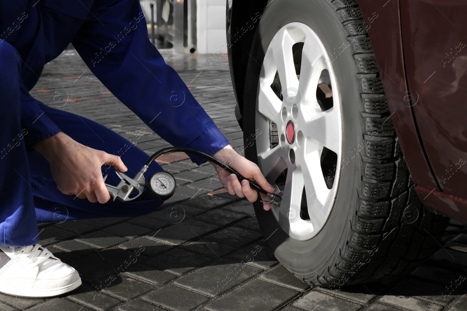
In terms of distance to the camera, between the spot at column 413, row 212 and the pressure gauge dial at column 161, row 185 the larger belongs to the pressure gauge dial at column 161, row 185.
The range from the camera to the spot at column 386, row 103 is 1.2 m.
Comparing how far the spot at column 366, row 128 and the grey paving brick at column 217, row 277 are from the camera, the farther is the grey paving brick at column 217, row 277.
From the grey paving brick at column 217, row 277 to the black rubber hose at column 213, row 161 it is 0.2 m.
